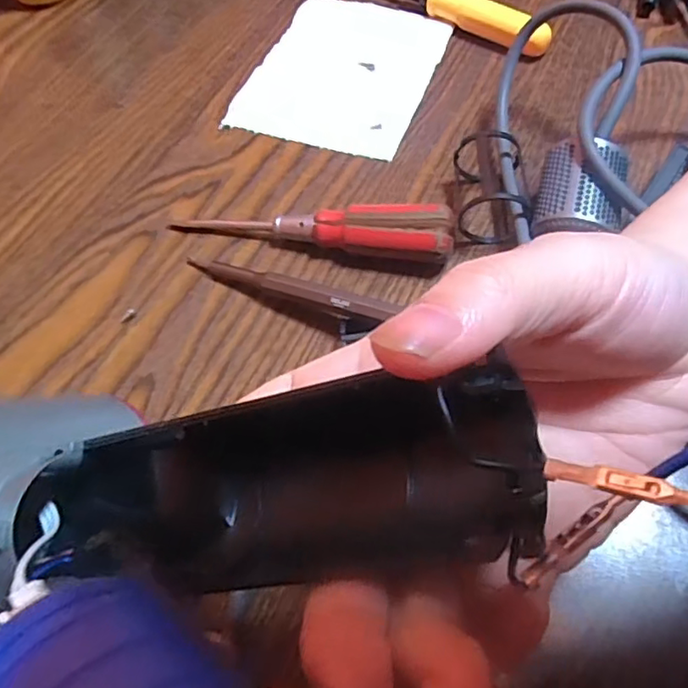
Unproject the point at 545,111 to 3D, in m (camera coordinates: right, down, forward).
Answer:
(0.114, -0.132, 0.308)

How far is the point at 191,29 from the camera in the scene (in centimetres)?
38.2

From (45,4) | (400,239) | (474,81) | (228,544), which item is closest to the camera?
(228,544)

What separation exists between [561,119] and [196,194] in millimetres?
203

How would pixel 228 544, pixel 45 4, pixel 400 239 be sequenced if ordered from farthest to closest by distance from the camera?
pixel 45 4
pixel 400 239
pixel 228 544

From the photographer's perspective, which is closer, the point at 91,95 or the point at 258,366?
the point at 258,366

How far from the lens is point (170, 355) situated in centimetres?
27.5

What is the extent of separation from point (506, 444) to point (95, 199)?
11.06 inches

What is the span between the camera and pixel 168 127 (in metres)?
0.342

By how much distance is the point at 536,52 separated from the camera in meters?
0.325

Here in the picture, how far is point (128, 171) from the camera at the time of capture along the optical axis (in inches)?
13.00

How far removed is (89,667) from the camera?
0.092m

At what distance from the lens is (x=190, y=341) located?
0.278 m

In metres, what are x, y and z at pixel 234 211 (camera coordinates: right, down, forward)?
(-0.054, -0.069, 0.308)

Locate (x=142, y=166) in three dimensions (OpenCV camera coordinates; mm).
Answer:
(-107, -98, 331)

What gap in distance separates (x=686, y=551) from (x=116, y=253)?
278mm

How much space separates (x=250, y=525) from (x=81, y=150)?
0.282m

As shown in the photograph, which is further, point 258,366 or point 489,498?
point 258,366

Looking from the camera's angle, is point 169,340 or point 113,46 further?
point 113,46

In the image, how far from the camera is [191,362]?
0.272 m

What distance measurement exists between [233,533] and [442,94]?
10.79 inches

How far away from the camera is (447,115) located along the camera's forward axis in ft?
1.043

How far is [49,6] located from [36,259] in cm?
22.2
